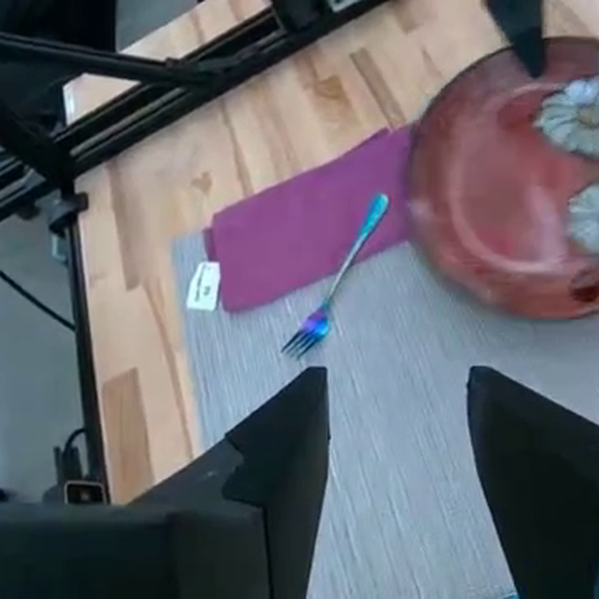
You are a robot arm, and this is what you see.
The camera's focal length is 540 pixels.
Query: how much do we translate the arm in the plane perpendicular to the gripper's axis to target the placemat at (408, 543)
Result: right by 3.3 centimeters / down by 25.5 centimeters
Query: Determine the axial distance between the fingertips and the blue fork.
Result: 35.6 centimeters
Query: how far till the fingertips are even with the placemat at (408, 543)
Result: 21.8 centimeters
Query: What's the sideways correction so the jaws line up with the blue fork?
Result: left by 4.2 centimeters
